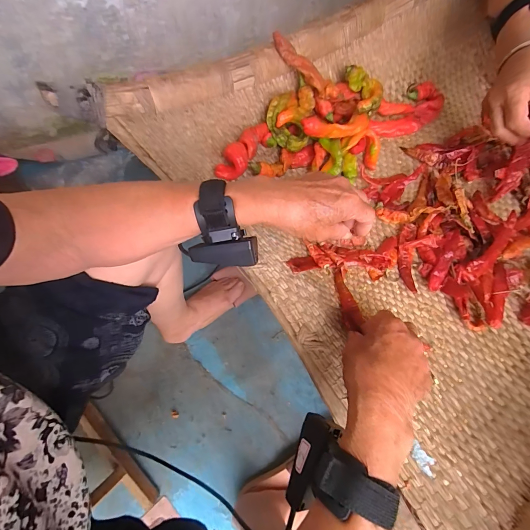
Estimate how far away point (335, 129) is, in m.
0.410
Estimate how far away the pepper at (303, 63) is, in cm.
41.7
